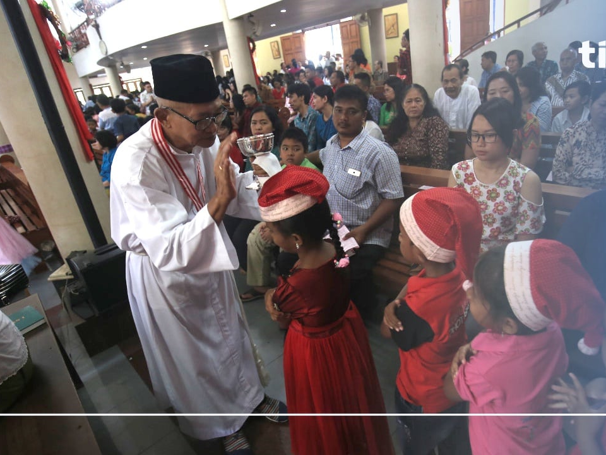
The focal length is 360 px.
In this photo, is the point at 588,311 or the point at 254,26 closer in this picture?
the point at 588,311

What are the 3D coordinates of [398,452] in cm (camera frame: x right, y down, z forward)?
(26, 60, 97)

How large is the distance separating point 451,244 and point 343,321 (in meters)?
0.57

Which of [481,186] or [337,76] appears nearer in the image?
[481,186]

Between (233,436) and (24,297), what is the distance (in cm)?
140

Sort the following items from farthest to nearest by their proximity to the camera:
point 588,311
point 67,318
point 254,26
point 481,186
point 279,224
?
point 67,318
point 254,26
point 279,224
point 481,186
point 588,311

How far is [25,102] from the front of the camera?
97.7 inches

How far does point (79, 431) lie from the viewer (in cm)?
129

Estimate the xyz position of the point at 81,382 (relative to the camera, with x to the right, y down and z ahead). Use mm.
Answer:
(-1281, 897, 2174)

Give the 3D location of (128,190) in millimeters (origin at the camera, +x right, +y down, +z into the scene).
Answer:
(-531, -113, 1139)

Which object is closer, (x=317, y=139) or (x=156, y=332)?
(x=156, y=332)

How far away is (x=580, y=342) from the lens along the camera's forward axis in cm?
53

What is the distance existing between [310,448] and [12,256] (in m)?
2.60

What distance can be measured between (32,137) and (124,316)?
4.53 ft

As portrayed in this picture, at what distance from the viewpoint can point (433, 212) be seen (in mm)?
643

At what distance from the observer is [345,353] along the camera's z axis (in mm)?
1107

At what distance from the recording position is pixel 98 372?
2219 millimetres

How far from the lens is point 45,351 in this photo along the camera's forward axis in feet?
5.75

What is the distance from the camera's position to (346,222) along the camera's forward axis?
3.55 feet

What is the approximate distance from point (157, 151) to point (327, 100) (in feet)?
7.78

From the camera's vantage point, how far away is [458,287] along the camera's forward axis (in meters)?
0.66

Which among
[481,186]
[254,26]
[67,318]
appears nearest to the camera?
[481,186]

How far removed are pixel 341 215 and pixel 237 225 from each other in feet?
3.25
